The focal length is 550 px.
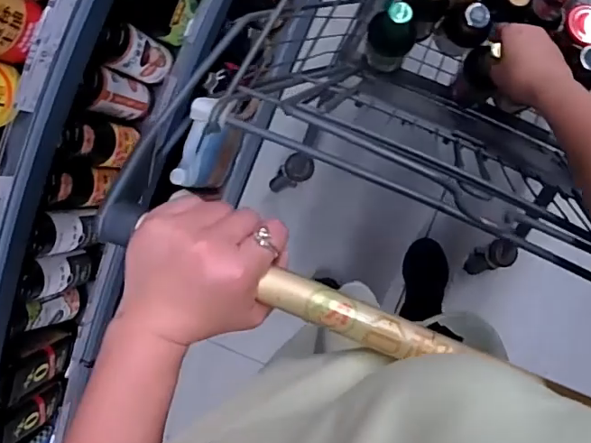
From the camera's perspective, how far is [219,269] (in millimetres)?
323

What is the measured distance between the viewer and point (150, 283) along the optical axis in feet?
1.12

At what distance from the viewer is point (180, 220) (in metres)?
0.34

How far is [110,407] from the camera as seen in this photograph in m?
0.33

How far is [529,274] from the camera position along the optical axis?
1.22 m

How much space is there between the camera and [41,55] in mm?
483

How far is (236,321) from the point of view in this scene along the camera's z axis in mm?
356

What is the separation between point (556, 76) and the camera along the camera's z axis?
0.41 metres
